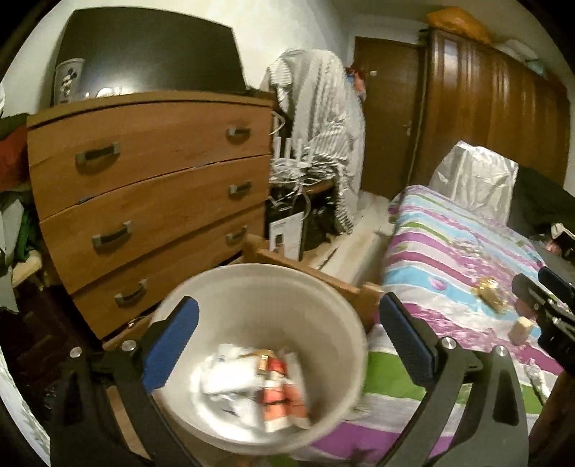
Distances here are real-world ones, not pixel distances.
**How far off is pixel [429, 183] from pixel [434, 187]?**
8 inches

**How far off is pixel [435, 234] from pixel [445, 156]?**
66 inches

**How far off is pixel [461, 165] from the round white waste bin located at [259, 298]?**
69 inches

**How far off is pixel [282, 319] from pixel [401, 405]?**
9 inches

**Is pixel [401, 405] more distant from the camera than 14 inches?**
no

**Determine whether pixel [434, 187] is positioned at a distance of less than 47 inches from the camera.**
no

